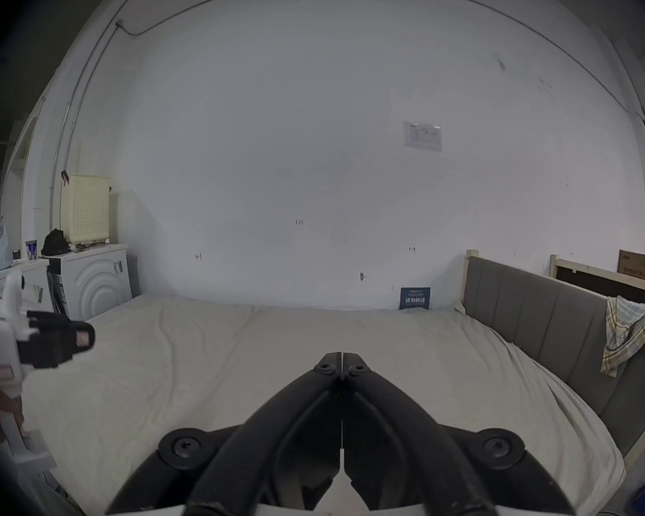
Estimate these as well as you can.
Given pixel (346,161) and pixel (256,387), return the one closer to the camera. pixel (256,387)
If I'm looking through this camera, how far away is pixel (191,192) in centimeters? 122.0
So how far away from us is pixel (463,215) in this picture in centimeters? 110.9
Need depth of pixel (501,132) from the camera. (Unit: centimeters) 99.8
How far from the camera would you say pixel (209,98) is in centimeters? 112.1
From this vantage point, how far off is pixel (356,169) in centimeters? 112.9
